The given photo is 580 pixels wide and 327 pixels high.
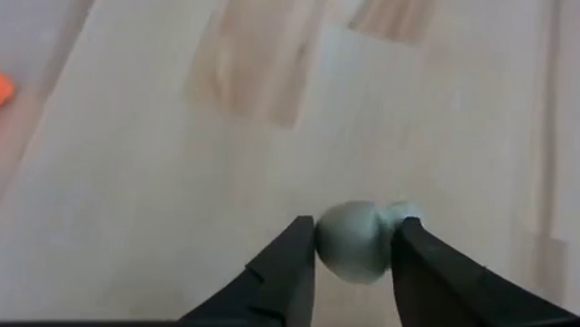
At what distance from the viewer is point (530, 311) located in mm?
58

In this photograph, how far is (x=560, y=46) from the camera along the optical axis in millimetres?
165

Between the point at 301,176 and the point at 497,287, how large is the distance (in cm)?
8.7

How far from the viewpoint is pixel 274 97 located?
0.501ft

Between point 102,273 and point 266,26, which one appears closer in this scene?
point 102,273

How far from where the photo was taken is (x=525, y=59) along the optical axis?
0.532 ft

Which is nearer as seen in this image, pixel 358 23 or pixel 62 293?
pixel 62 293

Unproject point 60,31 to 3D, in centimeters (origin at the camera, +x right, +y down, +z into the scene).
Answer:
(-8.5, -4.9, 15.6)

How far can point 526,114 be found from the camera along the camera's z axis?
15.5cm

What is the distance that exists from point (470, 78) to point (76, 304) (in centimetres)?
16.4

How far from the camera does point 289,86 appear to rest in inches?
6.06

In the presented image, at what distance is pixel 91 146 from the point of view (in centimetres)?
14.5

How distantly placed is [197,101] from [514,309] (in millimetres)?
124

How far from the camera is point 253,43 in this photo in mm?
158

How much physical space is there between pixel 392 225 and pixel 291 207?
0.165 feet

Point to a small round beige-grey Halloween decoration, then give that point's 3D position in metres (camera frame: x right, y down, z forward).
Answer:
(356, 245), at (0.016, 0.020, 0.094)

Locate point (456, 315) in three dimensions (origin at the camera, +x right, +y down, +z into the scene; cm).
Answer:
(2.8, 2.6, 6.5)
